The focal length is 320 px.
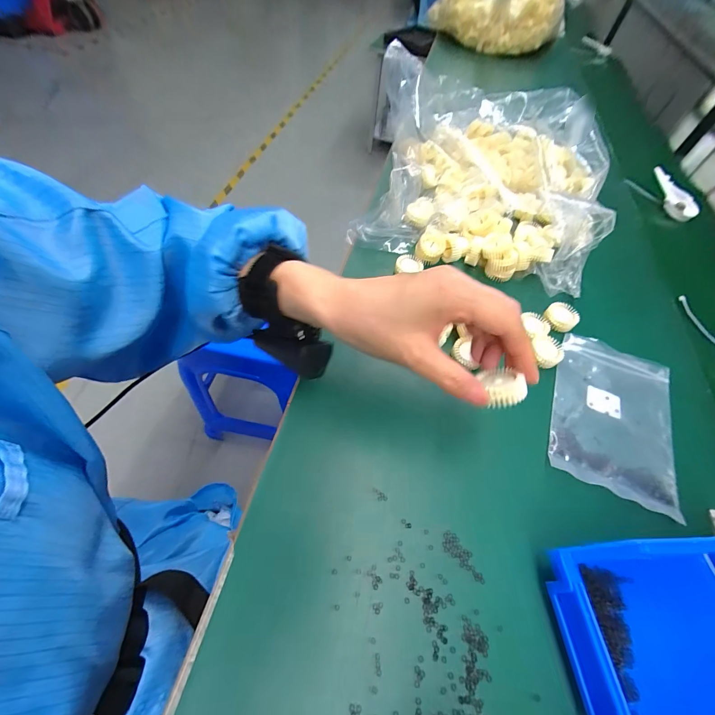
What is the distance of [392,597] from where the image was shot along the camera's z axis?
0.21m

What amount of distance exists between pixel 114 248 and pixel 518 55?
3.847ft

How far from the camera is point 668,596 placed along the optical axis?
0.21 meters

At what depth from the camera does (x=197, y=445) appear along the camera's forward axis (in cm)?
97.7

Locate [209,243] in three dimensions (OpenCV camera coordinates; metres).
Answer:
(-0.097, -0.075, 0.211)

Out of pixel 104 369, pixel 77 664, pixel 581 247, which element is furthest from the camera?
pixel 581 247

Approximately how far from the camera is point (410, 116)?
1.723 feet

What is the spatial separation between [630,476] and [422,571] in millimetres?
187

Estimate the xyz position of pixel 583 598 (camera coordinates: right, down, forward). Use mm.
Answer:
(131, 140, 186)

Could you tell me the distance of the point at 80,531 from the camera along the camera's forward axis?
7.45 inches

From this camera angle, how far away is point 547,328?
12.73 inches

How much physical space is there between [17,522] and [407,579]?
0.717 ft

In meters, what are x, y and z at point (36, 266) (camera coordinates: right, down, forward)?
(-0.177, -0.050, 0.177)

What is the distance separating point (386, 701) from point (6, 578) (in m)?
0.20

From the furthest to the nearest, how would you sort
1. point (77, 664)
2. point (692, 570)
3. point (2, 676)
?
point (692, 570) > point (77, 664) > point (2, 676)

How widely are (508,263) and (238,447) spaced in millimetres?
916

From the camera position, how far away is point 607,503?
0.25 metres

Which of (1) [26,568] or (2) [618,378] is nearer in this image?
(1) [26,568]

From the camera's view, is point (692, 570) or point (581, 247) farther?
point (581, 247)

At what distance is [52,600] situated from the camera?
0.16 m

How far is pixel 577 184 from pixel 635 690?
0.54 metres

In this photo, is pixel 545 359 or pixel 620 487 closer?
pixel 620 487

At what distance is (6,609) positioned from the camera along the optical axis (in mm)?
146
